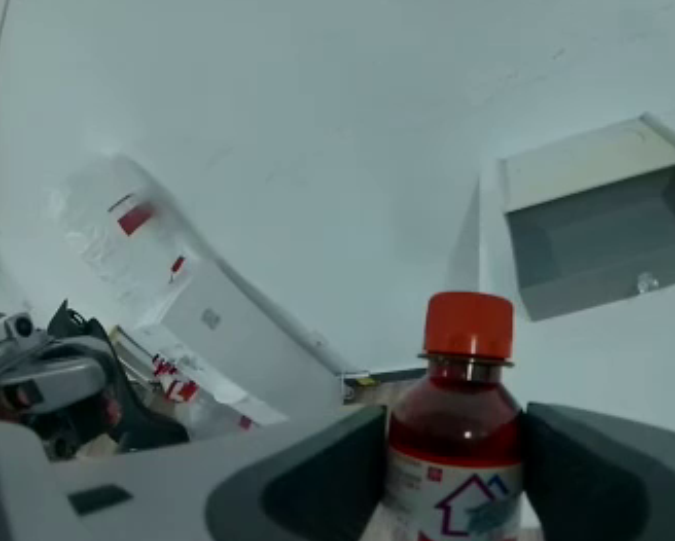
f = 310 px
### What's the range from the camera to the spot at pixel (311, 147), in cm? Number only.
66.2

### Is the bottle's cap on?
Yes, it's on.

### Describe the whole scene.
A gripper with dark fingertips holds a small bottle of dark red liquid with an orange-red cap. Behind it is a pale wall, with a white box and plastic packaging on the left beside a jumble of dark and grey items. A pale, open box-like fixture is on the right.

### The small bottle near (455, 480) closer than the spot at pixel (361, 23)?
Yes

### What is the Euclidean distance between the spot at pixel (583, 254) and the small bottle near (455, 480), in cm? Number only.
31.0

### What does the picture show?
A gripper holding a small, red-capped bottle in front of a pale wall, with packaging and clutter nearby.

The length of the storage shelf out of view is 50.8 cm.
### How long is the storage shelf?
50.8 cm

